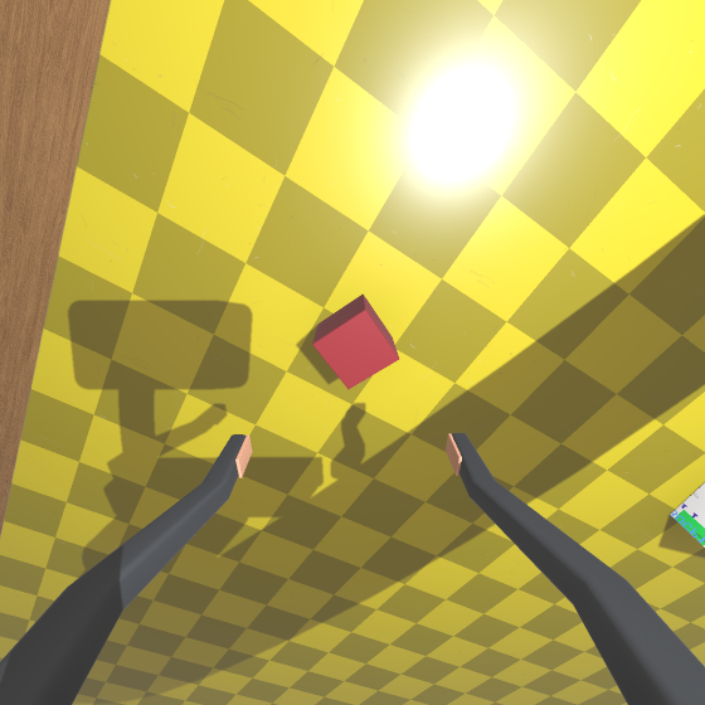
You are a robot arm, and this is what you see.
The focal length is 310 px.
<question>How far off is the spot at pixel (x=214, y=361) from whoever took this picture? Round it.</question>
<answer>Roughly 0.23 m.</answer>
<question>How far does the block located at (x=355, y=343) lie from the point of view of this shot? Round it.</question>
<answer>Its depth is about 0.18 m.</answer>
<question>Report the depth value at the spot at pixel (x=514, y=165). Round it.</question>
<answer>It's about 0.18 m away.</answer>
